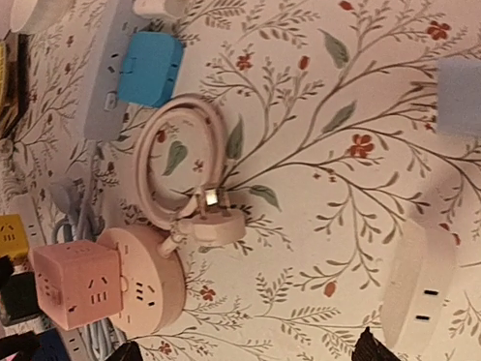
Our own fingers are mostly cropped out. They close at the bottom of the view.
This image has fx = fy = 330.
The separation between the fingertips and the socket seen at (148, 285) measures 179 millimeters.
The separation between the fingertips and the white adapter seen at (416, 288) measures 82 millimeters.
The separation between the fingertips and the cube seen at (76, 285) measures 193 millimeters.
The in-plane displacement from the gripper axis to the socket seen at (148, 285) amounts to 78 millimeters to the left and 89 millimeters down.
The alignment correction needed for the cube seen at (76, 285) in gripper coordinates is 133 millimeters to the left and 78 millimeters down.
